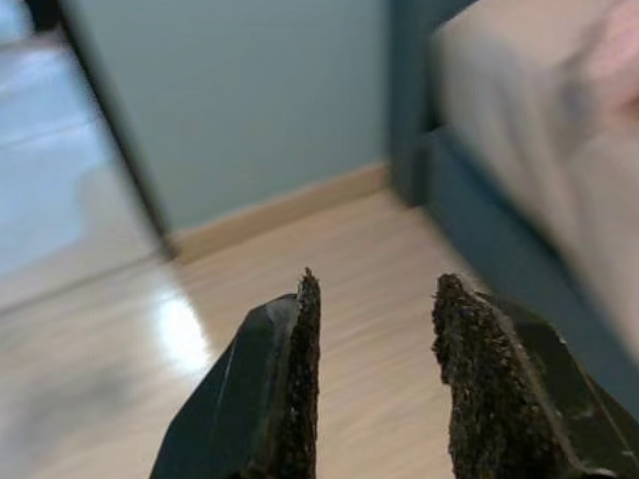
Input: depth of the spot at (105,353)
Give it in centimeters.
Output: 89.2 cm
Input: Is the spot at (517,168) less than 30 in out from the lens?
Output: yes
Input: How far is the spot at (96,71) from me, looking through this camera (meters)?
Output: 0.744 m
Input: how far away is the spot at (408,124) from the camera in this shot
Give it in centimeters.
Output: 88.7 cm
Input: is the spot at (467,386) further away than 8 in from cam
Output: no
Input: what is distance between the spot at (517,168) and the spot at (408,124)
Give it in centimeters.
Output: 27.5 cm
